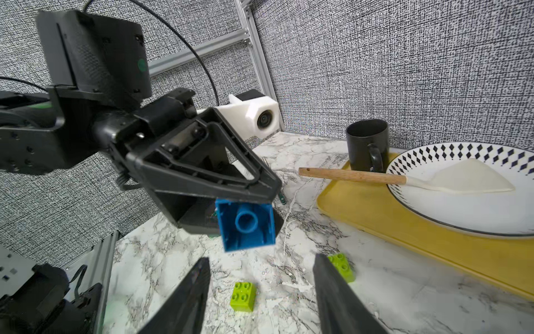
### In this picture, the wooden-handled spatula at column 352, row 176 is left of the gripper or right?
right

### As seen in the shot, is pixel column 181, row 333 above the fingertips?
no

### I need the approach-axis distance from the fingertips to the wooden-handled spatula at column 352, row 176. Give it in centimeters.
21.9 cm

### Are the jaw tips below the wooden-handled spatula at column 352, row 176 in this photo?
yes

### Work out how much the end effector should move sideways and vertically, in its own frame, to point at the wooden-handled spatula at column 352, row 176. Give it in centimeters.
15.8 cm to the right, 7.7 cm down

